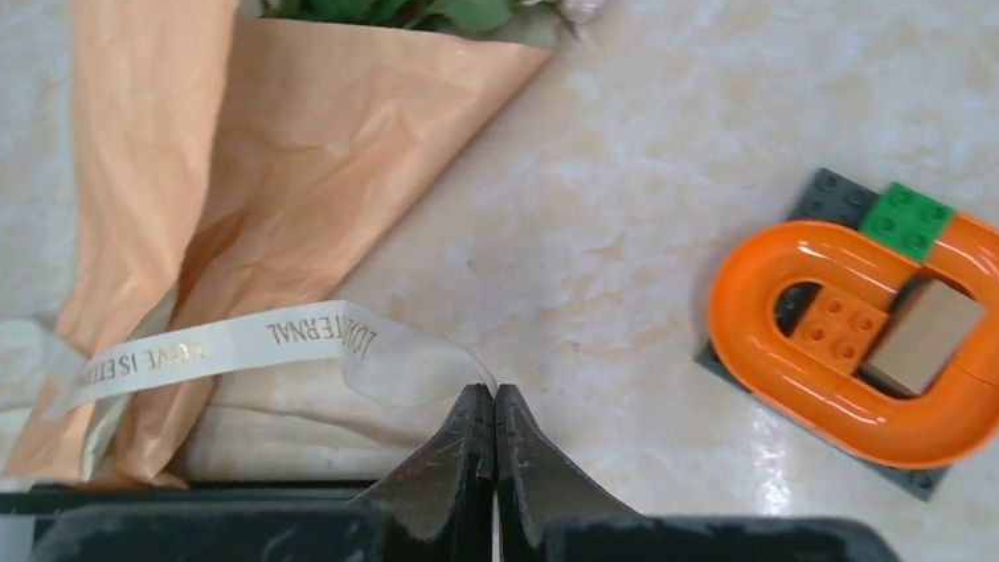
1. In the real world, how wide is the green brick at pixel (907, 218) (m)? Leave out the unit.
0.032
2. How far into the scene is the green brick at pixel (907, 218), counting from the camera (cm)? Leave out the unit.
27.9
